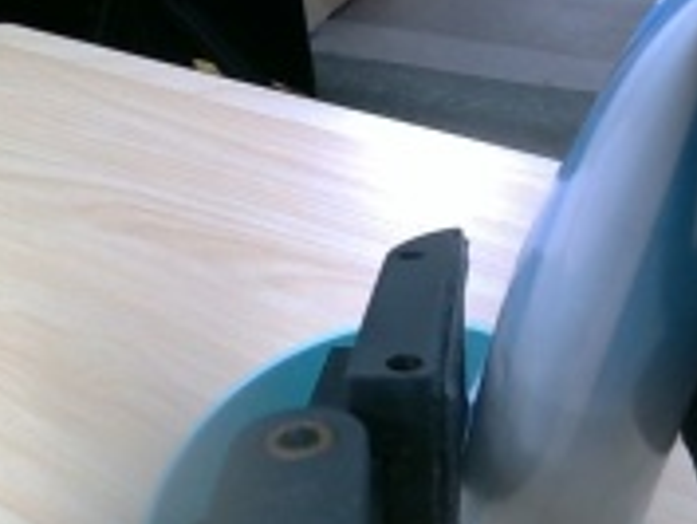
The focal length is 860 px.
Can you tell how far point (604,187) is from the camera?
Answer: 2.8 inches
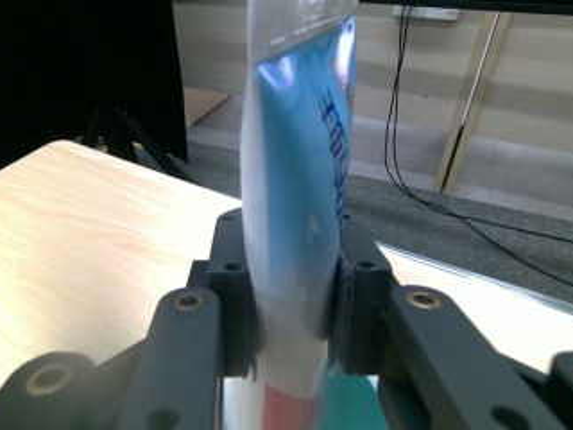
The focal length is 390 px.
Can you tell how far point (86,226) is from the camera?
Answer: 15.7 inches
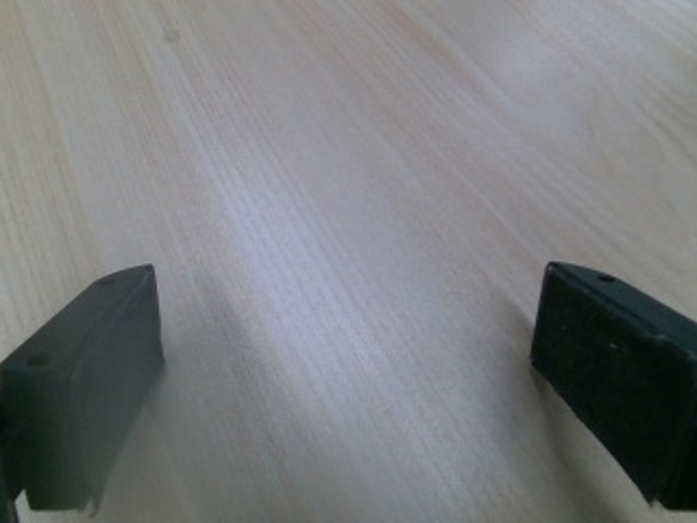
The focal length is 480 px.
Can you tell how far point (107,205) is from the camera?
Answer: 4.6 inches
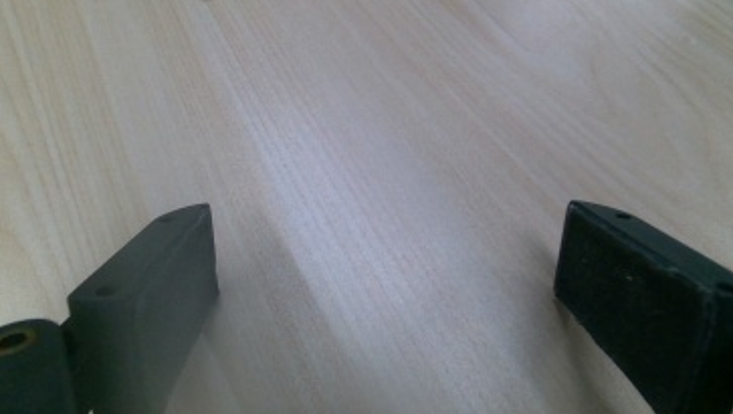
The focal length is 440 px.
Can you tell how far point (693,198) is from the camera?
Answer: 4.6 inches
